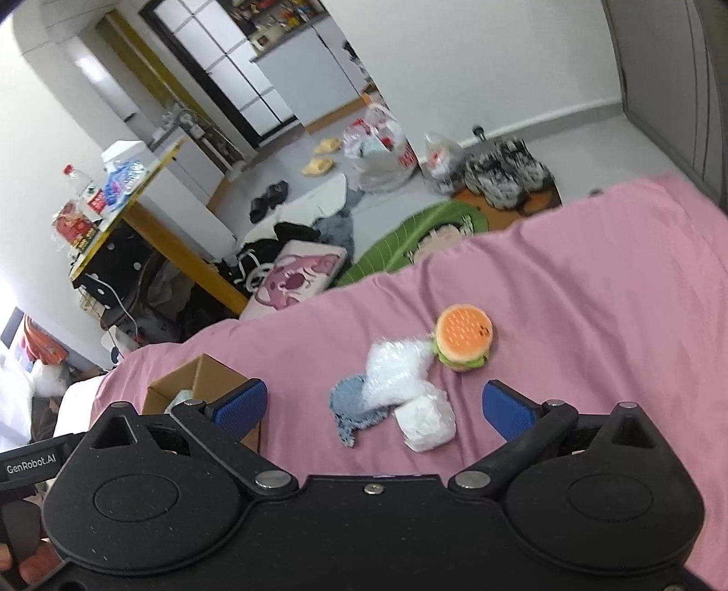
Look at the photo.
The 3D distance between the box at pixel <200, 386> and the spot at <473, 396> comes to twenty-seven centimetres.
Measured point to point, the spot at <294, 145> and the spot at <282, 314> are two hundred thirty centimetres apart.
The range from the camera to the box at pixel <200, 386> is thirty-two centimetres.
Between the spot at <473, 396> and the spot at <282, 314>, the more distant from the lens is the spot at <282, 314>.
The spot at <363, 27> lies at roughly eighty-five centimetres from the camera.
